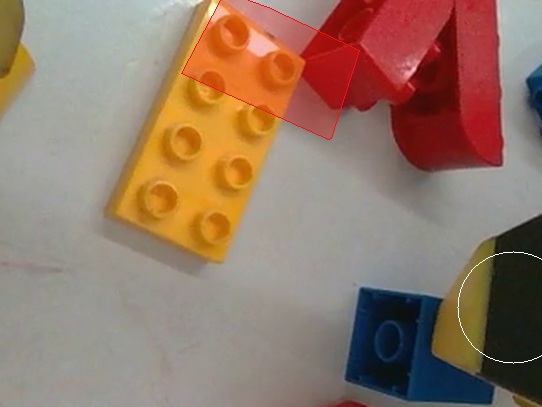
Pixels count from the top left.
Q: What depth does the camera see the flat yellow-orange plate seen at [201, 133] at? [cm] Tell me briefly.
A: 17.2 centimeters from the camera.
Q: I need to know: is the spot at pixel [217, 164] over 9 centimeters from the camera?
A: yes
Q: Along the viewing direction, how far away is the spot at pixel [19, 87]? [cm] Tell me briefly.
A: Looks like 16.2 centimeters.
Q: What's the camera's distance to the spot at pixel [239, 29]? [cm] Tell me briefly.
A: 18.0 centimeters, roughly.
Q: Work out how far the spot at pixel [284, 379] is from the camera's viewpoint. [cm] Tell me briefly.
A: Approximately 19.8 centimeters.
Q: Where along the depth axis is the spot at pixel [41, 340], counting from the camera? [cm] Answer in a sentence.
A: The camera is 16.4 centimeters from the spot at pixel [41, 340].
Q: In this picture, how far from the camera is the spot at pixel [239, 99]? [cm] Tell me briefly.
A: 18.1 centimeters.
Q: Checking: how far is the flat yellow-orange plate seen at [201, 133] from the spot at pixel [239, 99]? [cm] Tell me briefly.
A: About 1.7 centimeters, straight-line.
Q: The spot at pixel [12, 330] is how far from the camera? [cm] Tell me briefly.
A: Roughly 16.1 centimeters.
